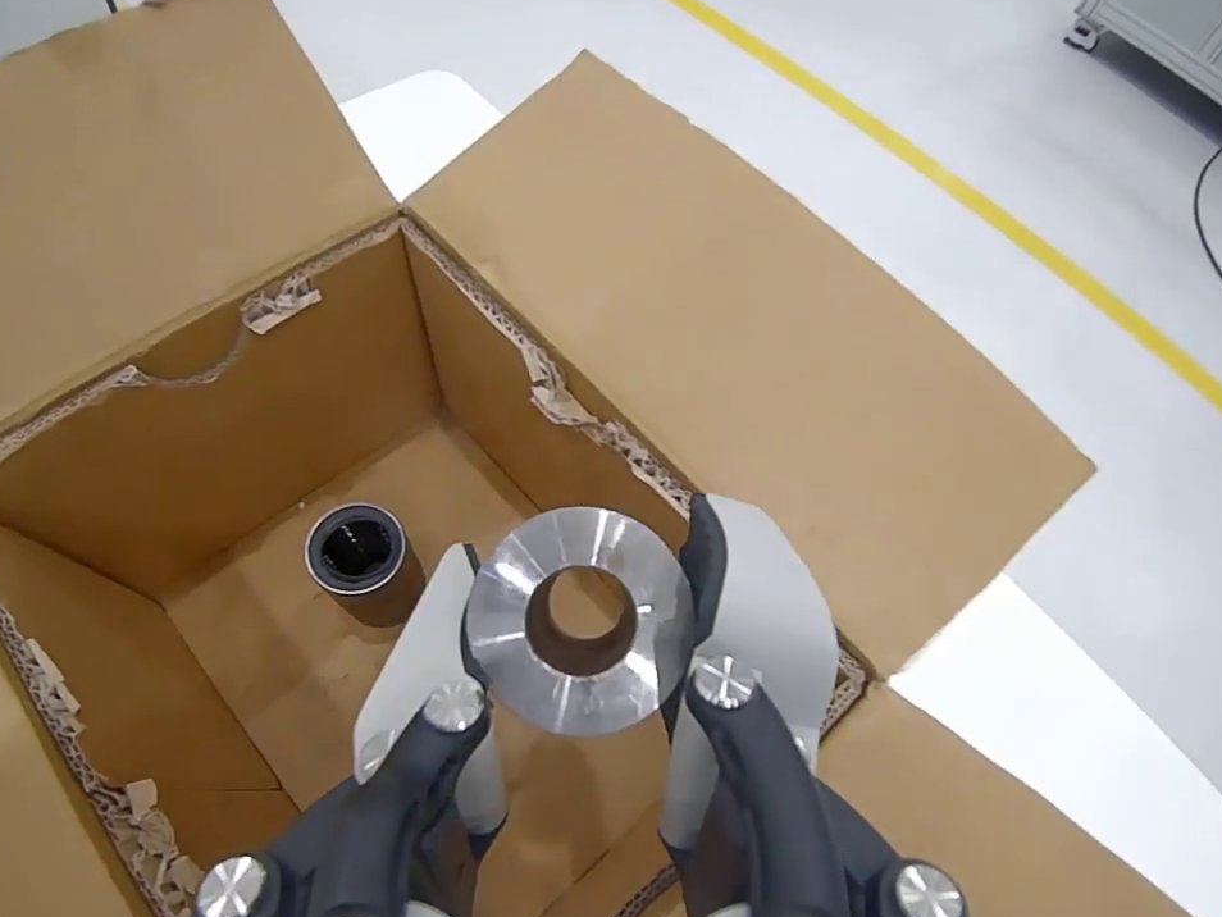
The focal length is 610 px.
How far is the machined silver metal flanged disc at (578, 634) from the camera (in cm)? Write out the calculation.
Real size ~ 3.8 cm
Opposite edges: (578, 507), (578, 735)
Apparent size = 735 - 507 = 228 px
Depth = focal length * real size / apparent size = 610 * 3.8 / 228 = 10.2 cm
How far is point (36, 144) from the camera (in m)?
0.23
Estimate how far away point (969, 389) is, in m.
0.23
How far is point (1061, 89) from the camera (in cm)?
184.5
